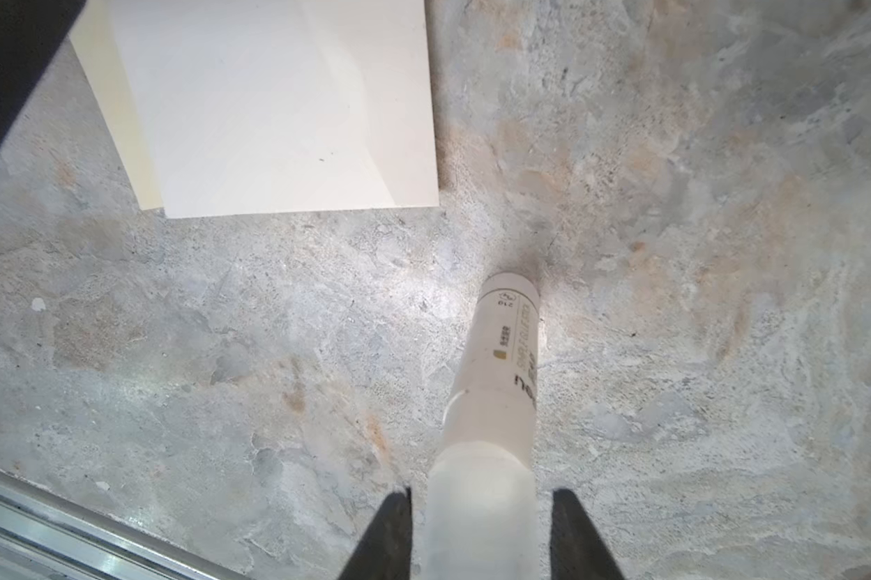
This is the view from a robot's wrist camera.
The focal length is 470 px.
(1) Which is nearer to bumping into the bottom border of the picture: the metal rail at column 42, row 531 or the white glue stick at column 496, row 381? Answer in JSON.
Solution: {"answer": "the metal rail"}
(2) To guide a person at the camera from the white glue stick at column 496, row 381 to the metal rail at column 42, row 531, do I say go right or left? Answer in JSON.
Solution: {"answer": "left"}
(3) If both were identical tools, which would look smaller to this wrist camera, the white glue stick at column 496, row 381 or the metal rail at column 42, row 531? Answer in JSON.
Solution: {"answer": "the metal rail"}
(4) Which half of the frame is the better place to drop a tool that must not touch the metal rail at column 42, row 531, left or right? Answer in JSON.
Solution: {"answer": "right"}
(5) Considering only the metal rail at column 42, row 531 and the white glue stick at column 496, row 381, is the white glue stick at column 496, row 381 in the foreground or the background? Answer in JSON.
Solution: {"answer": "the foreground"}
